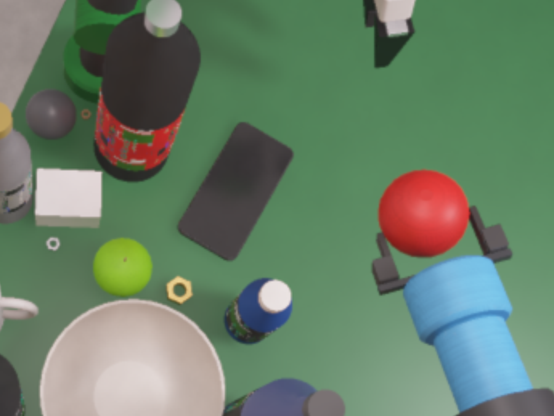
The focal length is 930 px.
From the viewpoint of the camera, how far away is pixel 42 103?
3.280 ft

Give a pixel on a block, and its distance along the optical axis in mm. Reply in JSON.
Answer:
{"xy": [68, 198], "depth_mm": 989}

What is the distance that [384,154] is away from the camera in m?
1.141

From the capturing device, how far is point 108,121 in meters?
0.927

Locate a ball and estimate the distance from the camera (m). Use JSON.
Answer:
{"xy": [50, 114], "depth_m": 0.999}

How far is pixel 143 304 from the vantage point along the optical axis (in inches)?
37.73

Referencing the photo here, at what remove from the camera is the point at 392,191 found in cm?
75.6

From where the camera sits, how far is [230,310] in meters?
0.999

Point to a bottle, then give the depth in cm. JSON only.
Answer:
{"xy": [0, 166], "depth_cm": 85.9}
